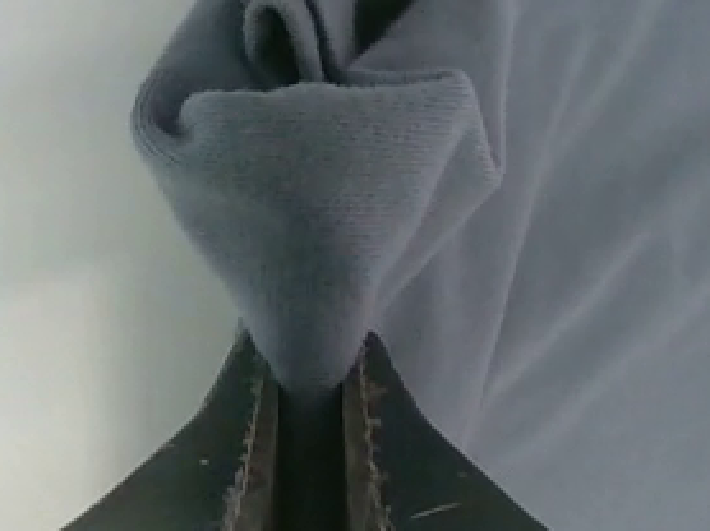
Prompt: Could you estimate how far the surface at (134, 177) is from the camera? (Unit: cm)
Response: Roughly 21.7 centimeters from the viewpoint.

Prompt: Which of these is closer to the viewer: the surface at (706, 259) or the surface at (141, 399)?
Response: The surface at (141, 399), it seems.

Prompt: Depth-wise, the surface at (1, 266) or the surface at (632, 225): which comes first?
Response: It's the surface at (1, 266).

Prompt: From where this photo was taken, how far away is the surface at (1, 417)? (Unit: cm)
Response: Around 20.9 centimeters.

